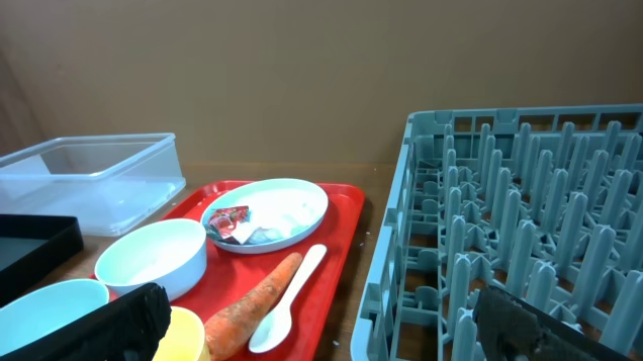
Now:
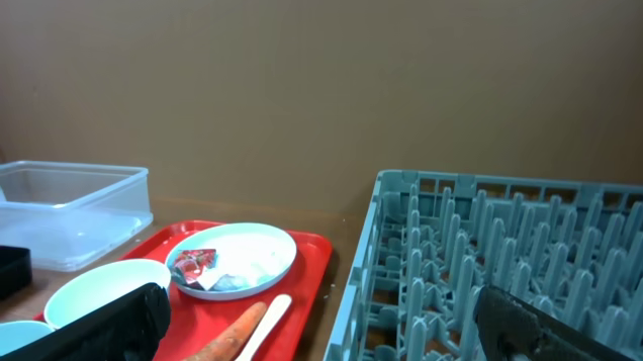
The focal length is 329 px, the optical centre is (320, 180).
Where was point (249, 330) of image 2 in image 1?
[286, 278]
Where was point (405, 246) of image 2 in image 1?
[442, 189]
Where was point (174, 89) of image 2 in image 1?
[189, 49]
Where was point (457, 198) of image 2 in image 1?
[497, 135]
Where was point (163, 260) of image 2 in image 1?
[198, 219]
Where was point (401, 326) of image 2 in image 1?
[442, 267]
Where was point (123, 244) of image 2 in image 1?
[161, 208]
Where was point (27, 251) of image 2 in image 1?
[75, 219]
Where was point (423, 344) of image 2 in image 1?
[467, 281]
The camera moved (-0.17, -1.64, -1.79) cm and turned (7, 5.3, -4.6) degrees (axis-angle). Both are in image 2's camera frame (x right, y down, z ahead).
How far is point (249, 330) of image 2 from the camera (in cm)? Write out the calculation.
Match in image 1: (286, 278)
Lens distortion: small
Corrected for the turn = (286, 278) rotated by (-7, -5.3, 4.6) degrees = (243, 321)
Shift in y = 321 - 330 = -9 px, too small to triangulate
Depth by eye ≈ 34.5 cm
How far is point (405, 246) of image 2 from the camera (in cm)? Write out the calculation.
Match in image 1: (442, 189)
Lens distortion: small
Corrected for the turn = (442, 189) rotated by (-7, -5.3, 4.6) degrees = (407, 237)
Shift in y = 237 - 246 = -9 px, too small to triangulate
Depth by eye ≈ 49.2 cm
